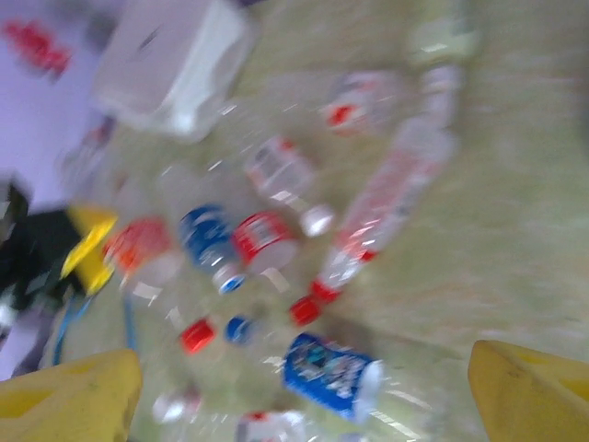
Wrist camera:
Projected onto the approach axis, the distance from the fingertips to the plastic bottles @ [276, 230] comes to 28.9cm.
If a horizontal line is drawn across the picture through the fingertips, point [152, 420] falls below it.
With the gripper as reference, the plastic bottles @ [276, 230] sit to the left.
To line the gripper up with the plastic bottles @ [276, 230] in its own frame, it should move 2.5cm to the left and 10.4cm down.
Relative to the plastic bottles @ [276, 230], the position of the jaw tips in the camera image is lower.
